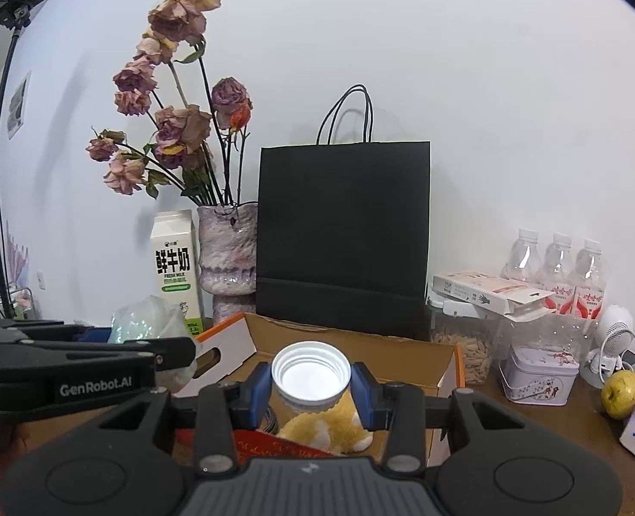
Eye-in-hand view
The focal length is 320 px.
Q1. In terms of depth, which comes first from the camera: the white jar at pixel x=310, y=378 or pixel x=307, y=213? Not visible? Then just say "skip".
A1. The white jar at pixel x=310, y=378

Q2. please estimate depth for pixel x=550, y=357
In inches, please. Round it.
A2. 13 inches

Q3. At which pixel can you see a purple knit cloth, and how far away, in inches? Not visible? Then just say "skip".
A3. skip

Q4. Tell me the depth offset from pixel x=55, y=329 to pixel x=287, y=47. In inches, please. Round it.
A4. 14 inches

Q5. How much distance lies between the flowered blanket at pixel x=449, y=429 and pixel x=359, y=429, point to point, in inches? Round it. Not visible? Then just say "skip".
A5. skip

